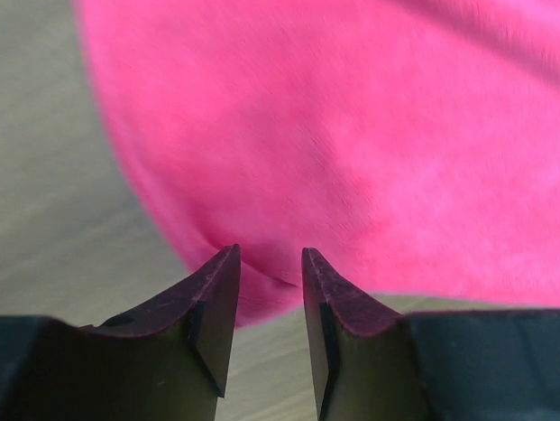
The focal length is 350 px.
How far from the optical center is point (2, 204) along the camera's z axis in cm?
17.1

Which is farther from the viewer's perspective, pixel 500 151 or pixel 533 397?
pixel 500 151

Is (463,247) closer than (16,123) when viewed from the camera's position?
No

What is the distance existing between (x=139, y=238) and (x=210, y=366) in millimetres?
105

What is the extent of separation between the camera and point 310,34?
159 millimetres

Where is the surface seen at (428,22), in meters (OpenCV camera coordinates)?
(0.068, -0.086, 0.160)

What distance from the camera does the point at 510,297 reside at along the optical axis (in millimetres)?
208

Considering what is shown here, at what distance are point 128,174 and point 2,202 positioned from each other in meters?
0.063

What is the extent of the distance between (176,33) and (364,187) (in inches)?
4.47

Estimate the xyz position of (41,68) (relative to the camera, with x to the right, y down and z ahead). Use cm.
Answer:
(-10.5, -6.2, 15.5)

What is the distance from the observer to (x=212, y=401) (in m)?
0.100

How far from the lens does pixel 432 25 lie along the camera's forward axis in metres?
0.161

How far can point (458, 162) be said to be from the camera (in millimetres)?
181

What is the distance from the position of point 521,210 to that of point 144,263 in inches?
8.14

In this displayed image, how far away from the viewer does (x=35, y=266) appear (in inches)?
7.17

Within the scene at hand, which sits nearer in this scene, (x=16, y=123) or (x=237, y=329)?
(x=16, y=123)

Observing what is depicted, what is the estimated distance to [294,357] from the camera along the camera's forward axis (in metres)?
0.211

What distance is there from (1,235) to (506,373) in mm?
216

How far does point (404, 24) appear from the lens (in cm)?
16.0

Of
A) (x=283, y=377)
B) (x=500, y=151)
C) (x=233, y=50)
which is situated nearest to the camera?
(x=233, y=50)

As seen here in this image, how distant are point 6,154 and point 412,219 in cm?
20.3

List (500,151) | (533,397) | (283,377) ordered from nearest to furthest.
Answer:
(533,397), (500,151), (283,377)

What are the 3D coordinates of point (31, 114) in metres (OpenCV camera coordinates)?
(-0.113, -0.044, 0.160)
